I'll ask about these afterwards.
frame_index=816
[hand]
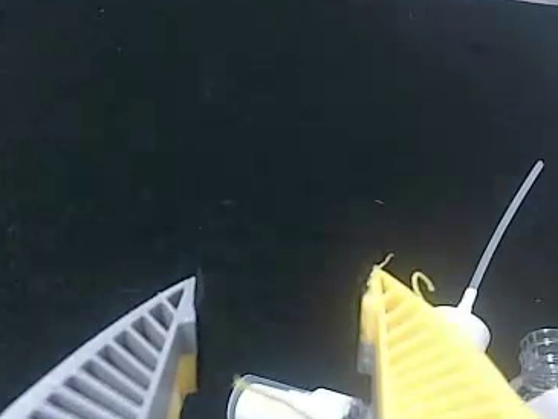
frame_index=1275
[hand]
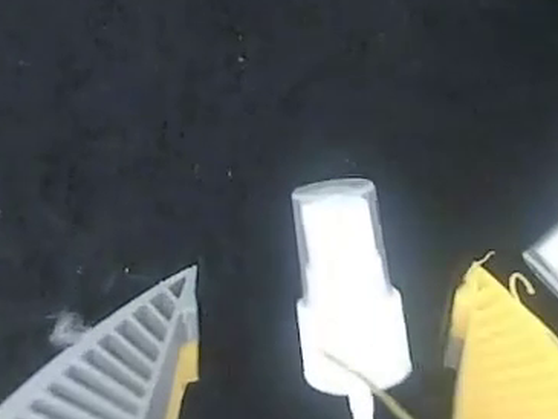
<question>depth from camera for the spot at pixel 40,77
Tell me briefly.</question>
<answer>I'd estimate 14.7 cm.</answer>
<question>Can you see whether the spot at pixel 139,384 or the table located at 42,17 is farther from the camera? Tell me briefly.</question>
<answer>The table located at 42,17, I'd say.</answer>
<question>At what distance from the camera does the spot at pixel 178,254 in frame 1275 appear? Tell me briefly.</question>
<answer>Approximately 15.8 cm.</answer>
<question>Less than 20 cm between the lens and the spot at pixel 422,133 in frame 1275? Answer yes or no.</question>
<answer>yes</answer>
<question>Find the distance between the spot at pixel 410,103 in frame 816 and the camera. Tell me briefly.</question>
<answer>Its depth is about 39.7 cm.</answer>
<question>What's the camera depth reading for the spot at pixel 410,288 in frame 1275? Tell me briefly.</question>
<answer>16.6 cm from the camera.</answer>
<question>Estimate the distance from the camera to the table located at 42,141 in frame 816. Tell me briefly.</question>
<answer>That's 33.2 cm.</answer>
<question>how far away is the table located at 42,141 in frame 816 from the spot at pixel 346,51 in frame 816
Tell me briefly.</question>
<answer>They're about 19.4 cm apart.</answer>
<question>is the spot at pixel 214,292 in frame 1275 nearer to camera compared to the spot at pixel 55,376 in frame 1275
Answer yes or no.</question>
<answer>no</answer>
